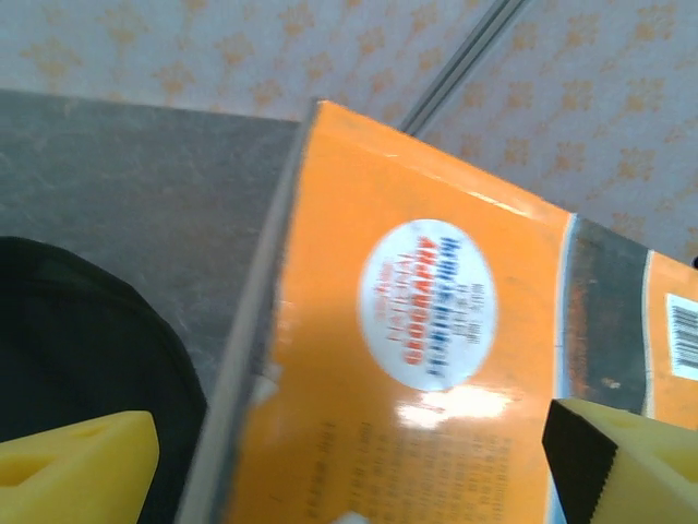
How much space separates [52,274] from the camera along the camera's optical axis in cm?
33.1

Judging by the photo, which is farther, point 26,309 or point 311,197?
point 26,309

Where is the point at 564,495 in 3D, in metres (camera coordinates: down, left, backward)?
(0.046, -0.043, -0.083)

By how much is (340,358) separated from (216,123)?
61.2cm

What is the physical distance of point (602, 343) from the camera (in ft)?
0.51

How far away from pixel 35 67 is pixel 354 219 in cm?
57.9

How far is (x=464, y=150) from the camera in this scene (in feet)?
2.72

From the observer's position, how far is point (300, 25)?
1.991 ft

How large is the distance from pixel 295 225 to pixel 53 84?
0.58m

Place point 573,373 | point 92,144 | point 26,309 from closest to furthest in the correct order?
point 573,373 → point 26,309 → point 92,144

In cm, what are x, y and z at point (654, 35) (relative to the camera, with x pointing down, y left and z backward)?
(-30.9, -42.3, -57.9)

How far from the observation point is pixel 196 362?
0.43m

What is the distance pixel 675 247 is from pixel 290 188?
2.191 feet

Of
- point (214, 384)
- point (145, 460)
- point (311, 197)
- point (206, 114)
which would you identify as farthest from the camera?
point (206, 114)

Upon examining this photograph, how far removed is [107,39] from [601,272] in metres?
0.59

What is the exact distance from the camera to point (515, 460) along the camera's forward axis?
0.419ft

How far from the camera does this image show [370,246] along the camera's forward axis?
0.12 meters

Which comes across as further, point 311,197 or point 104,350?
point 104,350

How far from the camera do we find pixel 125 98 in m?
0.58

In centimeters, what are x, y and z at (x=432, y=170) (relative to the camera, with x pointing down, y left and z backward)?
(-2.8, -2.7, -12.9)

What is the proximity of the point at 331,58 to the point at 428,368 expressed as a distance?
2.190ft

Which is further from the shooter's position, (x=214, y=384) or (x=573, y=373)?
(x=214, y=384)

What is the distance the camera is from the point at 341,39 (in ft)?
2.16
